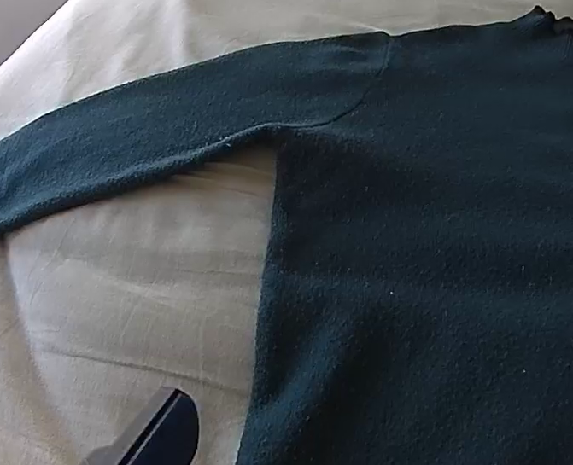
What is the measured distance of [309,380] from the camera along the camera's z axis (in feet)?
0.74

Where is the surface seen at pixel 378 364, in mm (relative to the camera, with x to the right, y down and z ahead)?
(40, 59, 225)

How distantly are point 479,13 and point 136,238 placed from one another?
0.37m

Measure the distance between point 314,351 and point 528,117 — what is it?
0.22 m

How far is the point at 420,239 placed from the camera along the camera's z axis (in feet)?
0.87

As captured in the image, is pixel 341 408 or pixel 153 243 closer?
pixel 341 408

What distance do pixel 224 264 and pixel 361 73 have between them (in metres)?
0.19

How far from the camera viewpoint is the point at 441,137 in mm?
318

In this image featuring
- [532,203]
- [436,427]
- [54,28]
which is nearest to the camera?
[436,427]

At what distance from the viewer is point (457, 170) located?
0.30 metres

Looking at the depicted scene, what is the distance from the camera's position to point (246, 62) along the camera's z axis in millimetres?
409

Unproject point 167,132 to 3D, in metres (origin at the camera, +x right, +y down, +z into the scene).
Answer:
(-0.086, -0.069, 0.359)

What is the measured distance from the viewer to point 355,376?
223 mm

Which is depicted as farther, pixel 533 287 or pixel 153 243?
pixel 153 243

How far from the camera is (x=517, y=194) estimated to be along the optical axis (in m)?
0.28

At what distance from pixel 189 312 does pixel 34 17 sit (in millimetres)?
1577

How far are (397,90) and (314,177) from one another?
10.6 centimetres

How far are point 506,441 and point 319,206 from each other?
0.16 m

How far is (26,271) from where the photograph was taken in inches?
11.88

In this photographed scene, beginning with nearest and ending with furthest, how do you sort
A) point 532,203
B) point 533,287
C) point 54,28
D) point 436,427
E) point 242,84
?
point 436,427 → point 533,287 → point 532,203 → point 242,84 → point 54,28

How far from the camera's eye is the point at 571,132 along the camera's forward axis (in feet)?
1.00

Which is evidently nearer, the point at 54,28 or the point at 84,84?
the point at 84,84

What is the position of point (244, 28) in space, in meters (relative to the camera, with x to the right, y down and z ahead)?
(-0.045, -0.187, 0.460)
